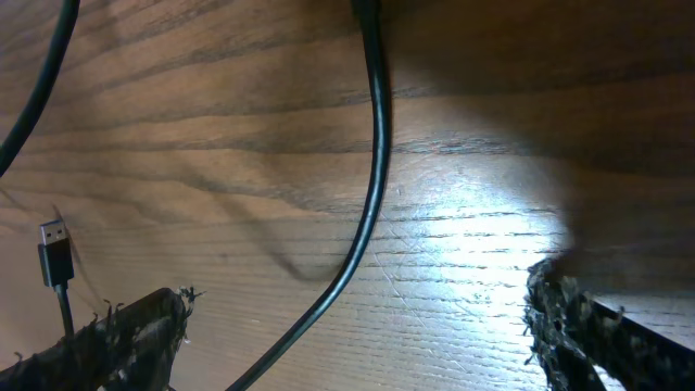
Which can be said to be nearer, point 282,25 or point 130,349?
point 130,349

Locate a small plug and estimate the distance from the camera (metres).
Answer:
[54,250], 0.213 metres

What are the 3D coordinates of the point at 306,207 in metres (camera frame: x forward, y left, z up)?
(0.121, 0.013, -0.005)

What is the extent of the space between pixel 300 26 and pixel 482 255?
8.1cm

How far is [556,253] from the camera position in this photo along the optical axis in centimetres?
8.9

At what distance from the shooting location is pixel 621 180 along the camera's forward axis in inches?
3.02

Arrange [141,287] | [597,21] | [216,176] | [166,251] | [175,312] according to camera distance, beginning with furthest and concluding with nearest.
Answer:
[141,287] → [166,251] → [216,176] → [175,312] → [597,21]

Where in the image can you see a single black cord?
[374, 163]

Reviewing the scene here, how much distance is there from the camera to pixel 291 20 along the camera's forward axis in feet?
0.313

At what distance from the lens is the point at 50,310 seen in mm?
294

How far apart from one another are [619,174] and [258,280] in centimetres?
12.7

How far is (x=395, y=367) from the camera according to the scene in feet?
0.437

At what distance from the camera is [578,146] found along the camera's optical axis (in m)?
0.078

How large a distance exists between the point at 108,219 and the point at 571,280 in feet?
0.680

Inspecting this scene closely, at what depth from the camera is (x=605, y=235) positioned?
0.270 ft

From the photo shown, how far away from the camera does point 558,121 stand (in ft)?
0.254

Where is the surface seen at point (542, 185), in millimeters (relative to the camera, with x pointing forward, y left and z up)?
(84, -48, 2)

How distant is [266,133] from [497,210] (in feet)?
0.241

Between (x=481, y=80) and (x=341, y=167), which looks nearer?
(x=481, y=80)
